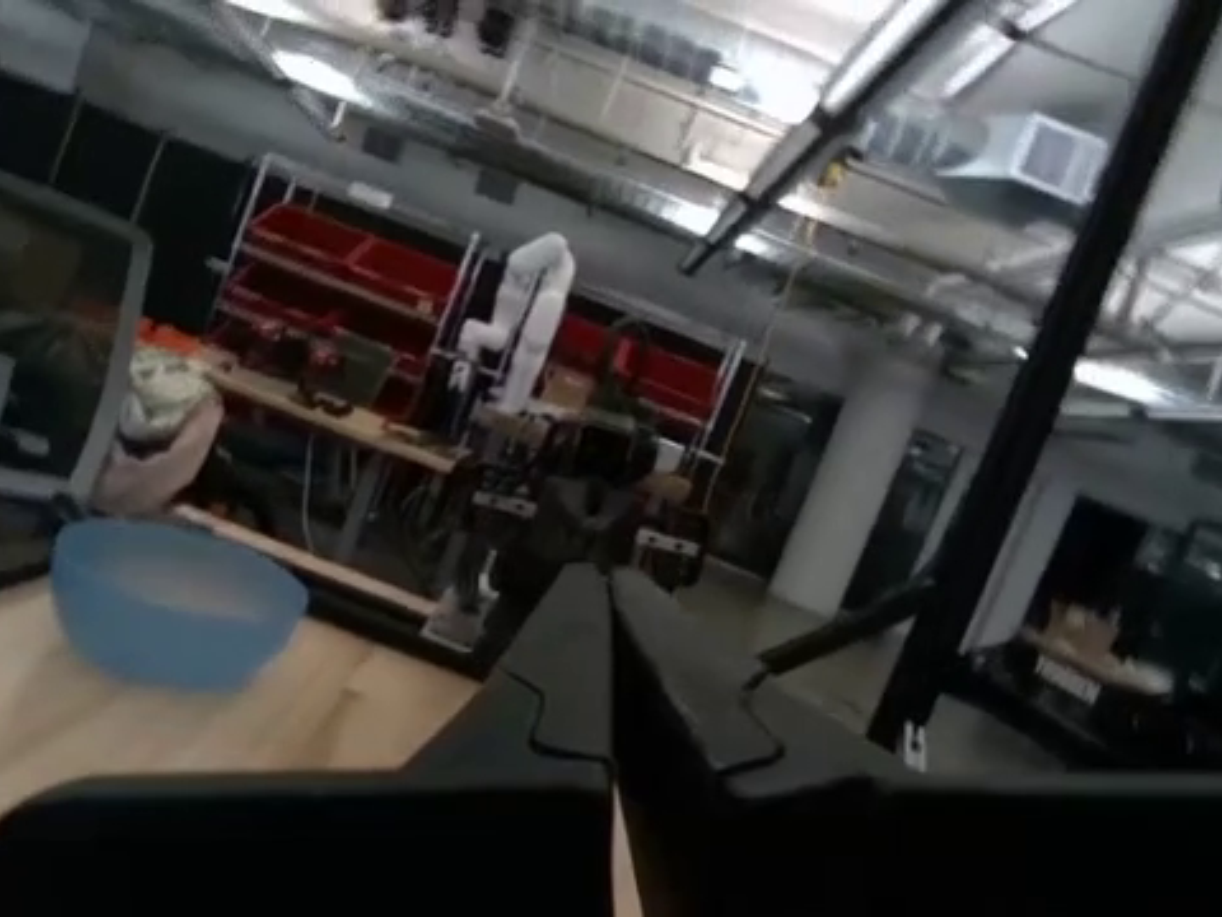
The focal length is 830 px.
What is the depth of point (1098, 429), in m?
4.70
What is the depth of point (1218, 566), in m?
4.36
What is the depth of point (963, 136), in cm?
324.6
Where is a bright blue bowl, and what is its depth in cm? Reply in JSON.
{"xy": [184, 627], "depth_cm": 52.0}
